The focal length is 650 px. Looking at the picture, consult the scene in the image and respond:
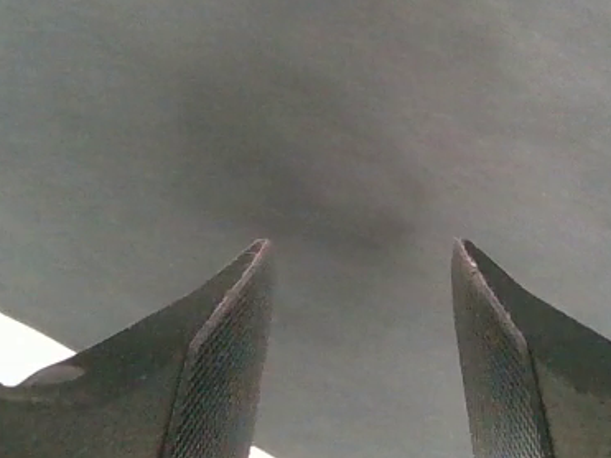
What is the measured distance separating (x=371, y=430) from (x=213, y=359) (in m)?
0.138

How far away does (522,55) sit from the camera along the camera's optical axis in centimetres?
15.2

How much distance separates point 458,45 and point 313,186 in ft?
0.174

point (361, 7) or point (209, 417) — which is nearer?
point (209, 417)

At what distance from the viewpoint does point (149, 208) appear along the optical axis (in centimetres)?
18.2

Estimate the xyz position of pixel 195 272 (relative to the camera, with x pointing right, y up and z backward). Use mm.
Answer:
(-31, -12, -192)

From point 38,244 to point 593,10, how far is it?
0.527 ft

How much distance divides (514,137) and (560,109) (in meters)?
0.014

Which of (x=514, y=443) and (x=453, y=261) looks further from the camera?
(x=453, y=261)

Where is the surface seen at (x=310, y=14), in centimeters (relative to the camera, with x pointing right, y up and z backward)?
(0.1, 5.1, -15.1)

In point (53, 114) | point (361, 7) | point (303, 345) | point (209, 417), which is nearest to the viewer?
point (209, 417)

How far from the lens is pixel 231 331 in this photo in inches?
4.22

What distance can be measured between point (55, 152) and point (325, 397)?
0.110 meters

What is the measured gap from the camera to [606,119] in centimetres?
15.8

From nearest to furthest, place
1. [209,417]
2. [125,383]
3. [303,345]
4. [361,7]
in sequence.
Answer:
[125,383]
[209,417]
[361,7]
[303,345]

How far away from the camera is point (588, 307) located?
7.43 inches

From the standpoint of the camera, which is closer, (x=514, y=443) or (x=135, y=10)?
(x=514, y=443)

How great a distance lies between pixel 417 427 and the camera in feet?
0.715

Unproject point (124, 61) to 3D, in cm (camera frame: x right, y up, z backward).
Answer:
(-4.4, 4.1, -16.1)

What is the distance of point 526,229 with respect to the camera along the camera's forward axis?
17.7 centimetres

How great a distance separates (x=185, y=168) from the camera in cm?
17.5

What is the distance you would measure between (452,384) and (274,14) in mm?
127

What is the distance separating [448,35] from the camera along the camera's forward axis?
5.93 inches
